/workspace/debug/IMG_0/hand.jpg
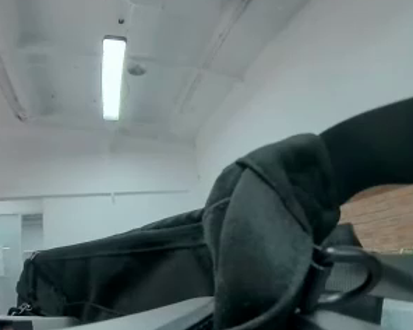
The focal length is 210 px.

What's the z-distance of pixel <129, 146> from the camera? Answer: Roughly 325 cm
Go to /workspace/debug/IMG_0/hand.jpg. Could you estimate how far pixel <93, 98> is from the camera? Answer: Roughly 274 cm
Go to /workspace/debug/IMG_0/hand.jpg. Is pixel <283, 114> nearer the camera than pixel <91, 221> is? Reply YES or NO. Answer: YES
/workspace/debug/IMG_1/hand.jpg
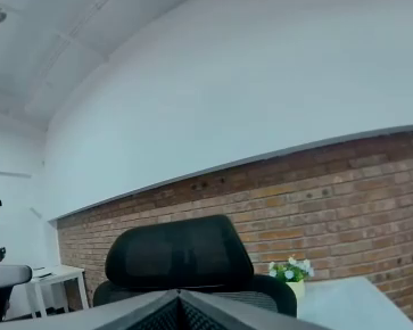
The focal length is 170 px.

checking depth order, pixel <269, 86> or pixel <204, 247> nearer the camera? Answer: Pixel <204, 247>
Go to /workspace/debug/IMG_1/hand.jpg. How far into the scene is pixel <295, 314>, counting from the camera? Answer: Roughly 24 cm
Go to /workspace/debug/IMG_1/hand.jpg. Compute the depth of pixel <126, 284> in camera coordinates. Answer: Roughly 32 cm
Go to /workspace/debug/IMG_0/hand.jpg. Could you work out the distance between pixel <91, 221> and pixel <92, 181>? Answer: Roughly 56 cm
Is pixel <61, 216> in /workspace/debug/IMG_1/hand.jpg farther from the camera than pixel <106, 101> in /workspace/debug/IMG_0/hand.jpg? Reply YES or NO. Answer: NO
